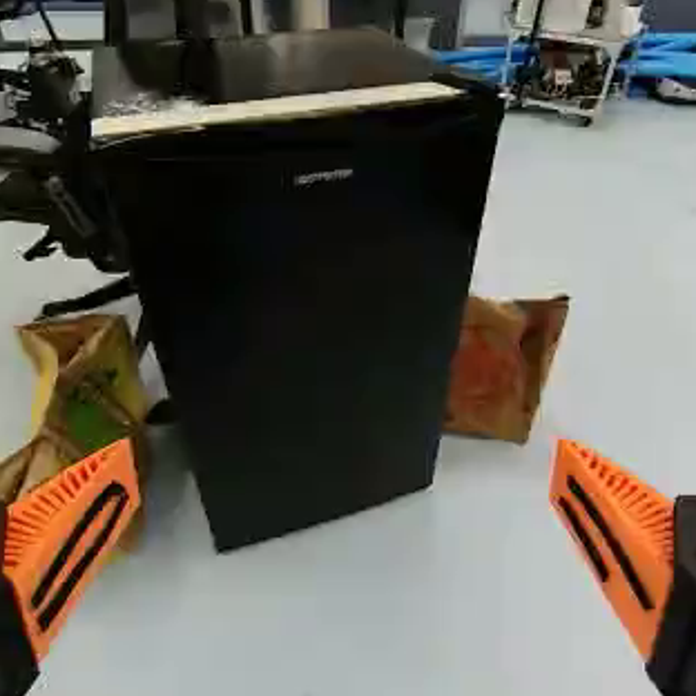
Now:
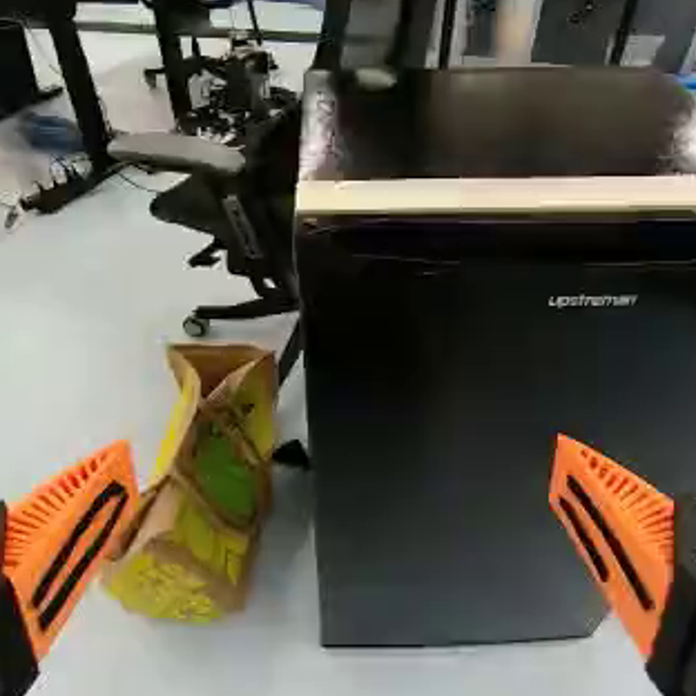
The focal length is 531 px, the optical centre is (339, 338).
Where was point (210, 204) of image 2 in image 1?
[36, 194]
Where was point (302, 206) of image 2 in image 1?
[96, 133]
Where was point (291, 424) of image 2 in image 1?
[156, 389]
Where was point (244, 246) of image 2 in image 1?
[73, 223]
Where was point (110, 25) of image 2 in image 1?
out of view
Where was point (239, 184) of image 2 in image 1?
[59, 164]
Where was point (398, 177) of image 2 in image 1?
[171, 109]
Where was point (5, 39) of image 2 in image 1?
out of view
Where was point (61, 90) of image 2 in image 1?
out of view
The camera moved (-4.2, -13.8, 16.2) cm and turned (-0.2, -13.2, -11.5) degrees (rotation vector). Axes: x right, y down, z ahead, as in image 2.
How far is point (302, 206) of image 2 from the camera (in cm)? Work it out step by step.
Same point in image 1: (96, 133)
Lens distortion: small
With the camera's turn undone = (96, 133) rotated by (0.2, 13.2, 11.5) degrees = (273, 114)
Shift in y = 114 - 206 = -92 px
Pixels from centre = 114 - 338 = -224 px
Depth = (focal length · move down - pixels from centre · move ahead) / shift = (531 · (-13.8) - (-224) · 16.2) / (-92) = (-7327.8 - (-3628.8)) / (-92) = -3699 / (-92) = 40.2 cm
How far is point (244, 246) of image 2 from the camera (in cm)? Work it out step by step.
Same point in image 1: (73, 223)
Lens distortion: small
With the camera's turn undone = (73, 223) rotated by (0.2, 13.2, 11.5) degrees = (237, 195)
Shift in y = 195 - 246 = -51 px
Pixels from centre = 195 - 338 = -143 px
Depth = (focal length · move down - pixels from centre · move ahead) / shift = (531 · (-13.8) - (-143) · 16.2) / (-51) = (-7327.8 - (-2316.6)) / (-51) = -5011.2 / (-51) = 98.3 cm
